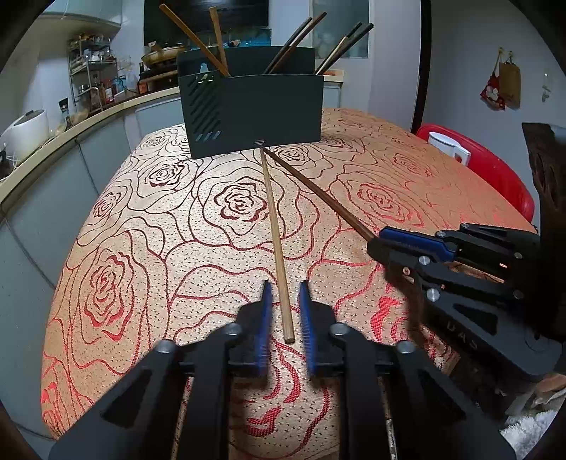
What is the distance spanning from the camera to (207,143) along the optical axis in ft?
0.92

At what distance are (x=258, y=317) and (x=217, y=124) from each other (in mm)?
274

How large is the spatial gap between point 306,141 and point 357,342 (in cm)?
32.0

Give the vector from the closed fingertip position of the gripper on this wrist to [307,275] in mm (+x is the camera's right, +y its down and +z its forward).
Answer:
(16, -8, 10)

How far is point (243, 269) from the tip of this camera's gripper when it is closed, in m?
0.03

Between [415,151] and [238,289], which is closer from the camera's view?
[238,289]

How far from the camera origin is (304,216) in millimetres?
186

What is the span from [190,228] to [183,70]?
0.21m

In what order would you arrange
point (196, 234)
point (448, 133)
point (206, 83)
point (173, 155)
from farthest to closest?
point (448, 133)
point (173, 155)
point (206, 83)
point (196, 234)

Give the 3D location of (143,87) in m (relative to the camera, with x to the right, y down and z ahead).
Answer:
(-0.951, -1.011, 1.004)

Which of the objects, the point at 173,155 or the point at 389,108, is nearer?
the point at 173,155

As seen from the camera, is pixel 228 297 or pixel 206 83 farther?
pixel 206 83

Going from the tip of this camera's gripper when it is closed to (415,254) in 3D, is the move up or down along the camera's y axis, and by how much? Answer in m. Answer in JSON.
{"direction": "up", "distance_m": 0.023}

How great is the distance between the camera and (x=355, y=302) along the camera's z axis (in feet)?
0.41

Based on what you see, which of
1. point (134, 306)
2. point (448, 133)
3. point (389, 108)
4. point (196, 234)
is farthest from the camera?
point (389, 108)

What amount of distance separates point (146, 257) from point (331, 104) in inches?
48.40

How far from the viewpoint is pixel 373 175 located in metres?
0.25

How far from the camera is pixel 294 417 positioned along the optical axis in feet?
0.25

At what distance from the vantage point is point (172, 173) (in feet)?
0.85

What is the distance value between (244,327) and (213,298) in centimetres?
5.9

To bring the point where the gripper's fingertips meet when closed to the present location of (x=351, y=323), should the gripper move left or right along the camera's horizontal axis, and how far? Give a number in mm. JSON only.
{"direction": "right", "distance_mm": 40}

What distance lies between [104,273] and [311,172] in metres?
0.24

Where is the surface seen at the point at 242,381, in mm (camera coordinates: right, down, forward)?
(-20, 73, 90)

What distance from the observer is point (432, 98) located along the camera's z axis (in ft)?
4.91

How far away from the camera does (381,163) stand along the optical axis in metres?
0.28

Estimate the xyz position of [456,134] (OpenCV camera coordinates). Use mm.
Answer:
(726, -418, 616)

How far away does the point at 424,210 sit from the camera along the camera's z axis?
0.20 metres
